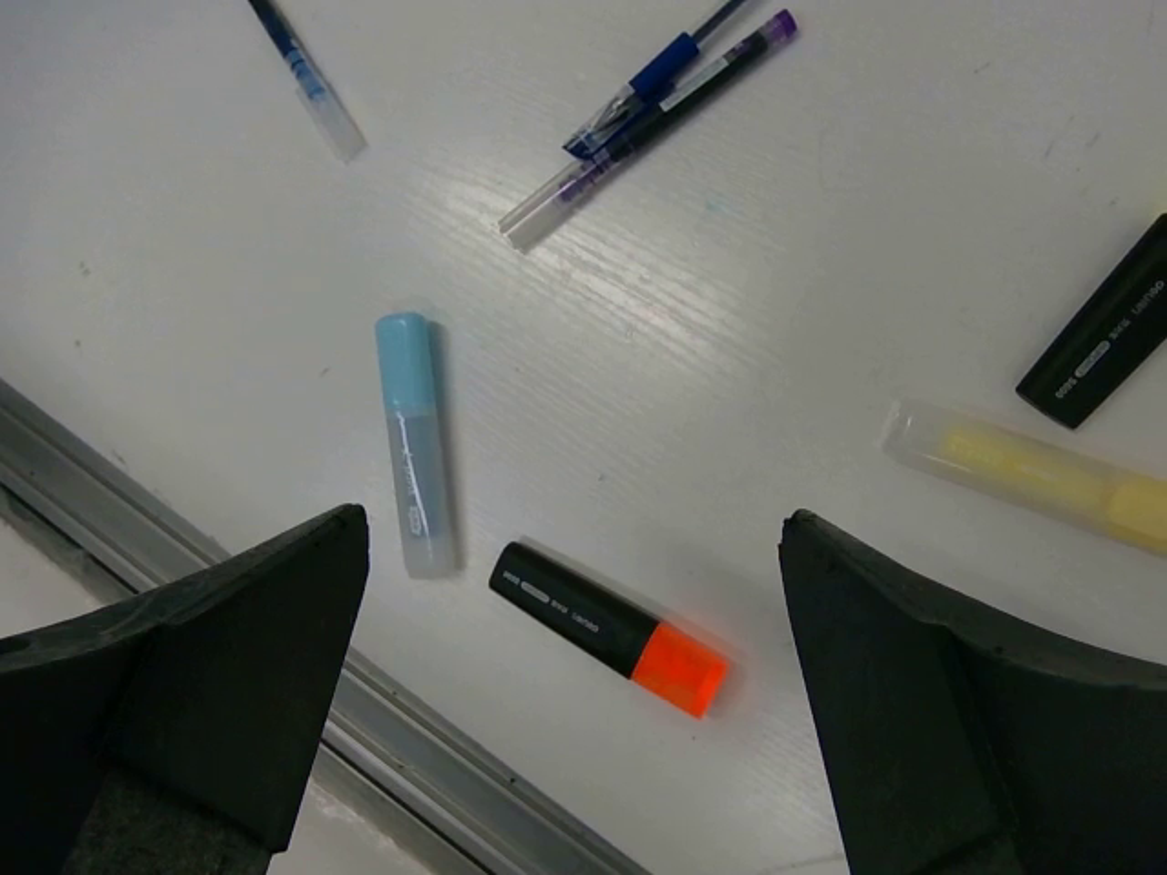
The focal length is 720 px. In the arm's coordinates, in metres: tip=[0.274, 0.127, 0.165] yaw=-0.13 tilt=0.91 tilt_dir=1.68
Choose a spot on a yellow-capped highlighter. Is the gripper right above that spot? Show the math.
Yellow-capped highlighter: pixel (1120, 502)
Where the gripper would land: (694, 480)
Offset right in the picture: about 0.147 m
Offset up in the picture: about -0.004 m
Picture right, in the arm's axes = (cos(yaw), sin(yaw)) = (cos(-0.13), sin(-0.13)) = (0.992, -0.130)
Picture up, in the arm's axes = (-sin(yaw), cos(yaw)) = (0.130, 0.992)
Move = offset right * picture right + offset up * picture up = 0.147 * (0.992, -0.130) + (-0.004) * (0.130, 0.992) = (0.145, -0.023) m
New position = tip + move = (0.274, 0.127) + (0.145, -0.023) = (0.419, 0.104) m
Length of the move = sqrt(0.145^2 + (-0.023)^2) = 0.147 m
Lined up (within 0.02 m)? 0.147 >= 0.02, so no
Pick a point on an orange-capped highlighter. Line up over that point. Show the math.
Orange-capped highlighter: pixel (650, 651)
Where the gripper would land: (694, 480)
Offset right in the picture: about -0.015 m
Offset up in the picture: about -0.068 m
Picture right, in the arm's axes = (cos(yaw), sin(yaw)) = (cos(-0.13), sin(-0.13)) = (0.992, -0.130)
Picture up, in the arm's axes = (-sin(yaw), cos(yaw)) = (0.130, 0.992)
Move = offset right * picture right + offset up * picture up = -0.015 * (0.992, -0.130) + (-0.068) * (0.130, 0.992) = (-0.024, -0.066) m
New position = tip + move = (0.274, 0.127) + (-0.024, -0.066) = (0.250, 0.061) m
Length of the move = sqrt((-0.024)^2 + (-0.066)^2) = 0.070 m
Lined up to begin with (within 0.02 m)? 0.070 >= 0.02, so no
